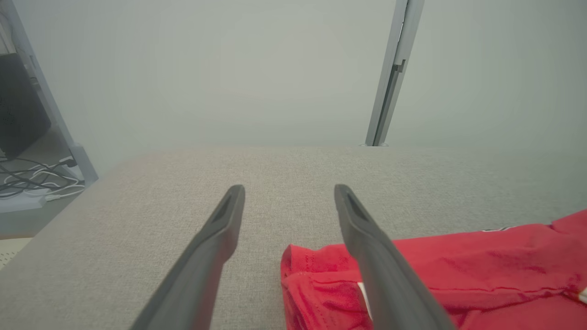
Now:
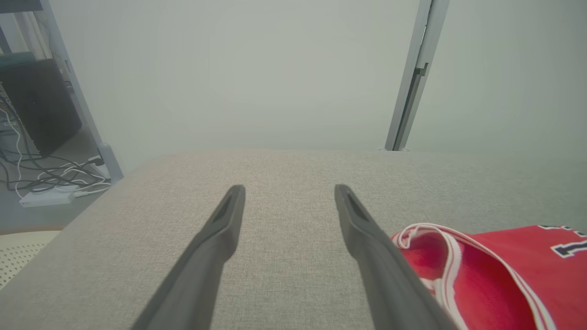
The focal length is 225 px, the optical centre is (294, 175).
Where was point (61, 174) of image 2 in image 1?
[30, 177]
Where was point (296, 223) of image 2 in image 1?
[279, 222]
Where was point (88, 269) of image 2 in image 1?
[62, 279]
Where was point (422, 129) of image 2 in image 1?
[400, 124]
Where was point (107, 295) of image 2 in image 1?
[84, 305]
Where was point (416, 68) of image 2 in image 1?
[394, 65]
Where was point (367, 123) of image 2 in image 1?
[348, 118]
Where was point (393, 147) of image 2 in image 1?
[373, 142]
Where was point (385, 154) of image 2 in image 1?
[365, 150]
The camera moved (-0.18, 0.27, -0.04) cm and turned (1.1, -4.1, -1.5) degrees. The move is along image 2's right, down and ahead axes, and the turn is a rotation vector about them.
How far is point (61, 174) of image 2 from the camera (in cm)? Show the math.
Match in image 1: (30, 177)
Lens distortion: too large to triangulate
Depth by eye ≈ 103.6 cm
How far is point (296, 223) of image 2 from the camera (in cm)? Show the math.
Match in image 1: (279, 222)
Lens distortion: small
Corrected for the turn = (279, 222) rotated by (-1.1, 4.1, 1.5) degrees = (294, 226)
Disparity in y = 226 - 223 = 3 px, too small to triangulate
Depth by eye ≈ 25.9 cm
